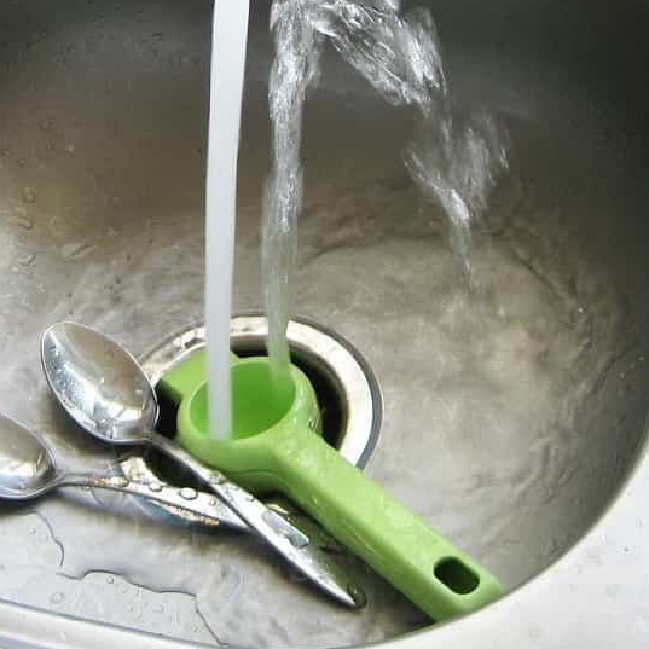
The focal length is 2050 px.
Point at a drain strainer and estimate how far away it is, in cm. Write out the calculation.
Pixel: (312, 358)
Edges: (148, 377), (374, 383)
Apparent span = √((374 − 148)² + (383 − 377)²) = 226 px
True span ≈ 9.3 cm
Distance = focal length × true span / apparent span = 2050 × 9.3 / 226 = 84.4 cm
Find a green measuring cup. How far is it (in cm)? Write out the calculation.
Pixel: (325, 482)
Edges: (174, 368), (480, 606)
Apparent span = √((480 − 174)² + (606 − 368)²) = 388 px
True span ≈ 14.7 cm
Distance = focal length × true span / apparent span = 2050 × 14.7 / 388 = 77.7 cm
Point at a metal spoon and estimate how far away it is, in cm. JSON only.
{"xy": [27, 462], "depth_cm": 78.9}
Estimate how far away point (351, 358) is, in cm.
84.9
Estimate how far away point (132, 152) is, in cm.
91.5
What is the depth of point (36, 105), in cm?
91.4
